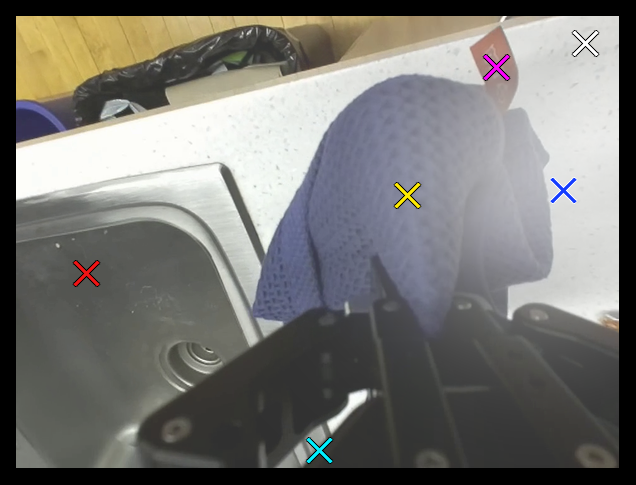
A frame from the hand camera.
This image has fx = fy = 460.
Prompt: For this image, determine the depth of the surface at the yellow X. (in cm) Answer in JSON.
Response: {"estimate_cm": 12.6}

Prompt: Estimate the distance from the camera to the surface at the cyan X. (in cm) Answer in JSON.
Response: {"estimate_cm": 8.4}

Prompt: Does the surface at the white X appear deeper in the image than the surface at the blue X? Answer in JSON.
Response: {"estimate": false}

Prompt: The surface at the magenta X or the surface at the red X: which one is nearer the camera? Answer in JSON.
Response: {"estimate": "surface at the magenta X"}

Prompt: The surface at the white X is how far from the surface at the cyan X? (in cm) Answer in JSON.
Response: {"estimate_cm": 26.8}

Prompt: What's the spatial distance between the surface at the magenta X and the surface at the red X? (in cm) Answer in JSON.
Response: {"estimate_cm": 40.3}

